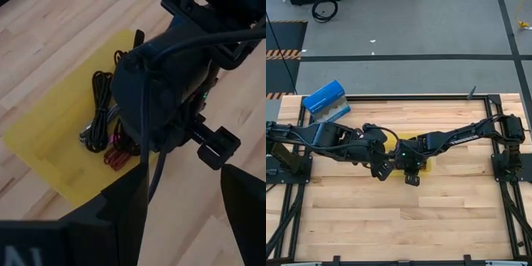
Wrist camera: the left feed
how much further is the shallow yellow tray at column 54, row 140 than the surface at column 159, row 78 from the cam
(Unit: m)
0.231 meters
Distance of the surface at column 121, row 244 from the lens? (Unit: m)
0.063 meters
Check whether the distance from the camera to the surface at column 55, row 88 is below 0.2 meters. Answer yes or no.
No
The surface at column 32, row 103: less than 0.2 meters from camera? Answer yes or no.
No
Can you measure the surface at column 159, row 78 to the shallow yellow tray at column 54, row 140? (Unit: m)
0.280 meters
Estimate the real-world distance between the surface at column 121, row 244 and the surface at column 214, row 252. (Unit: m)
0.387 meters
